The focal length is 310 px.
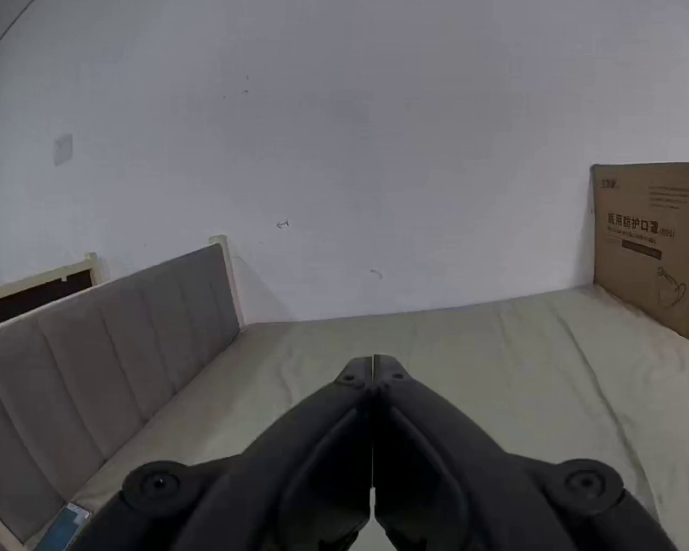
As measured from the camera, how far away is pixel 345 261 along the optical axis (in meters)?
1.16

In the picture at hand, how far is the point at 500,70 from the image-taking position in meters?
0.87

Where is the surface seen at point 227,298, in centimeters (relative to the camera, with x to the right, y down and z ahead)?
(-45.2, 9.7, 115.5)

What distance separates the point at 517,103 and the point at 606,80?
1.579ft

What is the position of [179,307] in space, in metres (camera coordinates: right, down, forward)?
(-0.503, 0.110, 0.867)

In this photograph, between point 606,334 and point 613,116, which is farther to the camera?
point 613,116

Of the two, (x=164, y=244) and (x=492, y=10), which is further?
(x=164, y=244)

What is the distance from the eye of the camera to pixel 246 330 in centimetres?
121.7

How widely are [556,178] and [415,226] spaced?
0.60m

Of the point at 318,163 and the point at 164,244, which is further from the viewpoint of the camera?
the point at 164,244

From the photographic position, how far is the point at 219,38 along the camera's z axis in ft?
3.16

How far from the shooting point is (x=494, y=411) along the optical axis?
0.56m

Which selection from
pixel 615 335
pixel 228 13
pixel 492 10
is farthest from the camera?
pixel 228 13

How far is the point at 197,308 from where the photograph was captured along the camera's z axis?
3.132 feet

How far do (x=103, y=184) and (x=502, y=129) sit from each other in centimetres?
182.4

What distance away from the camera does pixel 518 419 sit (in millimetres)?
520

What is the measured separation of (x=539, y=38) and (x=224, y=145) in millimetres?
1334

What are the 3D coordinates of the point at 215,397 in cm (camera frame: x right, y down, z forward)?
(-35.1, 33.9, 77.0)

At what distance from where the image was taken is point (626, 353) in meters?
0.57

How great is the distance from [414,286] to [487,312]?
0.29 meters

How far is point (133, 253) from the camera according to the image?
4.252ft

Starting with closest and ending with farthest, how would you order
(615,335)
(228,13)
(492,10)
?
(615,335)
(492,10)
(228,13)

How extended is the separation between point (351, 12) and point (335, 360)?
1.24 metres
